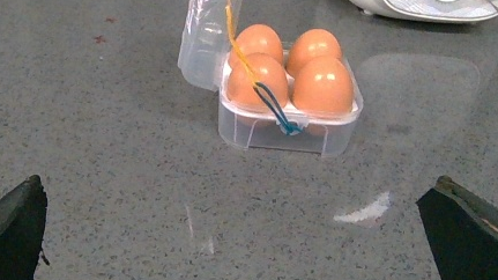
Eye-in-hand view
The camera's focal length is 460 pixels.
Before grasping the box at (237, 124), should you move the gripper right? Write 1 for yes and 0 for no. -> 1
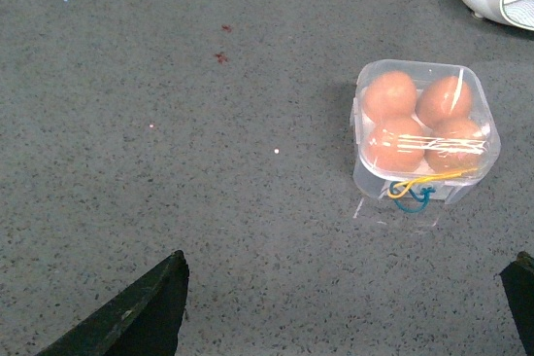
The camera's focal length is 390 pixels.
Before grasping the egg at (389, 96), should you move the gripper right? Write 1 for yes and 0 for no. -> 1
